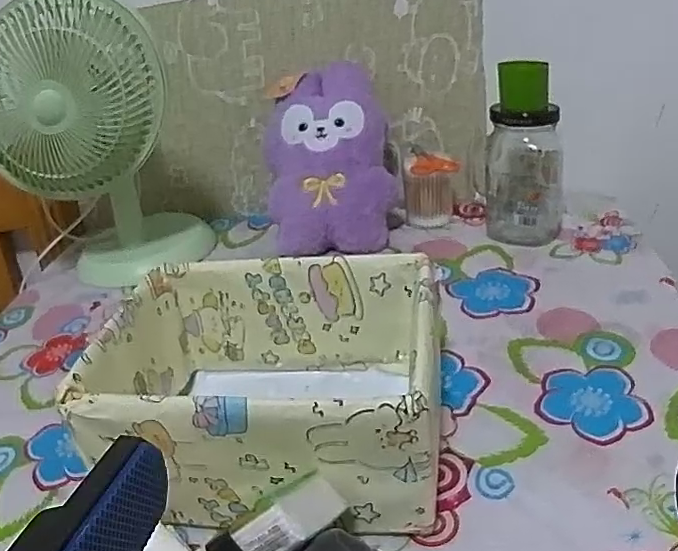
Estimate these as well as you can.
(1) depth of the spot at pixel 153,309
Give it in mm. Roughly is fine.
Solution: 411
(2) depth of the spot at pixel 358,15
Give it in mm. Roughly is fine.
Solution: 671
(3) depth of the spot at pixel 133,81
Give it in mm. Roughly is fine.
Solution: 531
